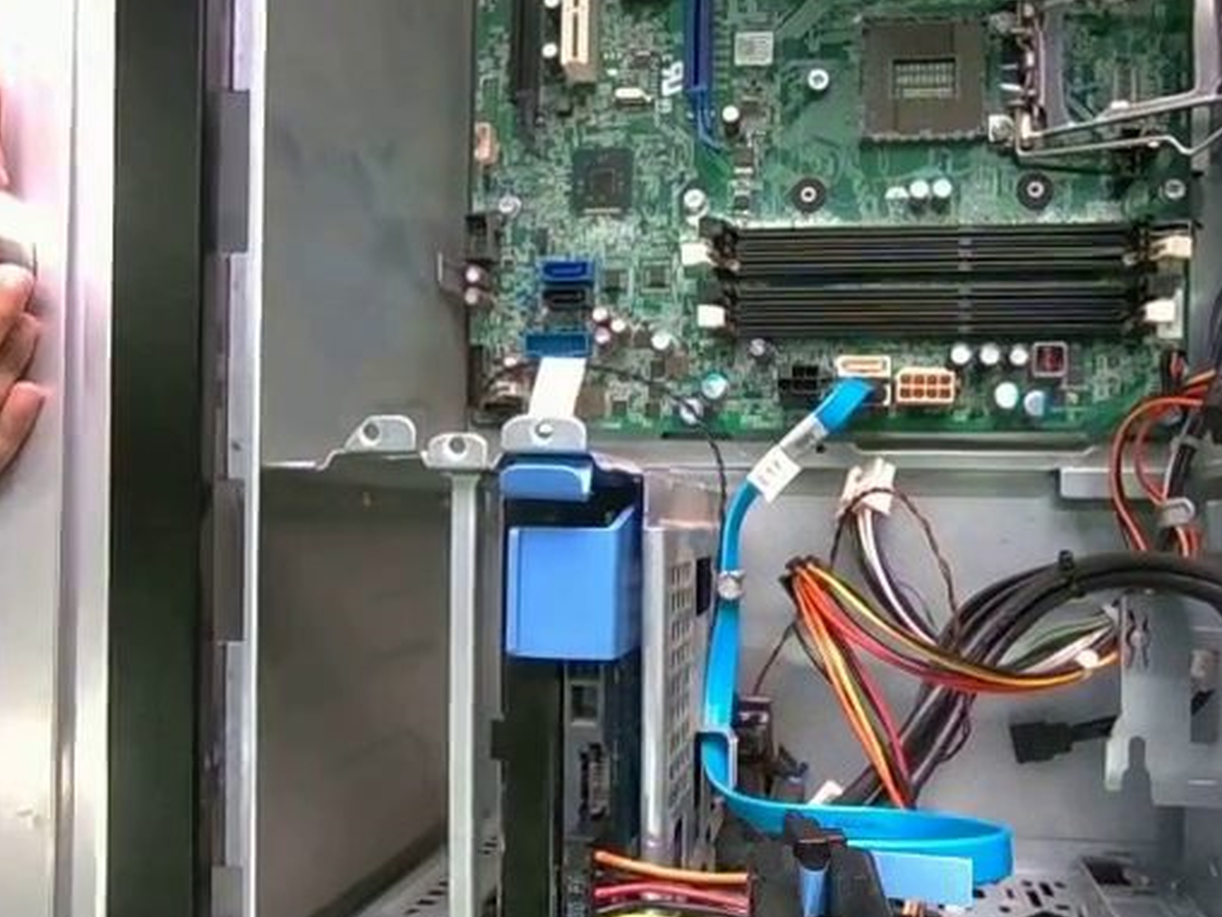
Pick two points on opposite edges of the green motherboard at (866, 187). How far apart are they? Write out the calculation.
Actual span ≈ 24.5 cm
Opposite edges: (474, 187), (1191, 187)
Apparent span = 1191 - 474 = 717 px
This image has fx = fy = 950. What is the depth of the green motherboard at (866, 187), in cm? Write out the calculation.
Depth = focal length * actual span / apparent span = 950 * 24.5 / 717 = 32.5 cm
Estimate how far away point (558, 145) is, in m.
0.337
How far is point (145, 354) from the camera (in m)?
0.184
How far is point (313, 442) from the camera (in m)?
0.256
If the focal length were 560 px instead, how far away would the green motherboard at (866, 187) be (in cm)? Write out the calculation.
Depth = focal length * actual span / apparent span = 560 * 24.5 / 717 = 19.1 cm
